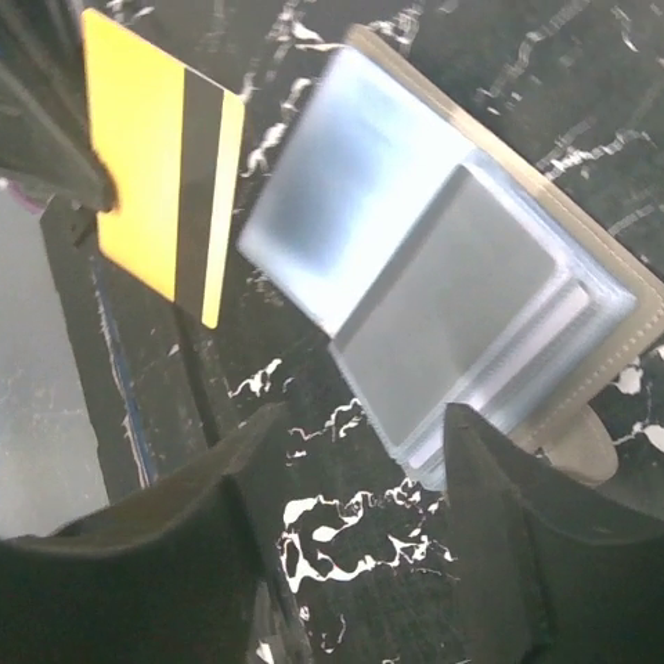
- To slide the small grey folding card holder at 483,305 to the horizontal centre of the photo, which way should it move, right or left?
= left
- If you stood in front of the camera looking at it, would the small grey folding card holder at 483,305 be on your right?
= no
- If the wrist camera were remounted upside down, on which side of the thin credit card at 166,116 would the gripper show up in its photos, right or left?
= left
